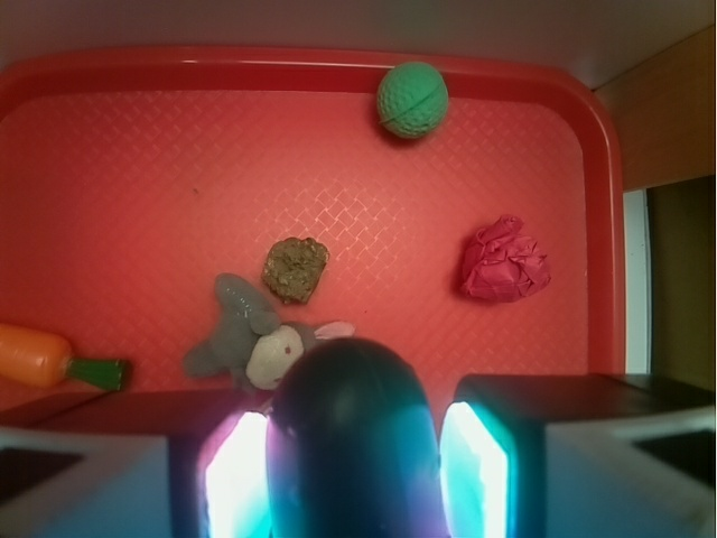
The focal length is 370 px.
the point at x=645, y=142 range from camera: 20.3 cm.
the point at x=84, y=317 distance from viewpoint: 19.6 cm.
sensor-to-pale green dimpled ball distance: 18.6 cm.
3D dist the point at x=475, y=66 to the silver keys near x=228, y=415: Can't see any silver keys.
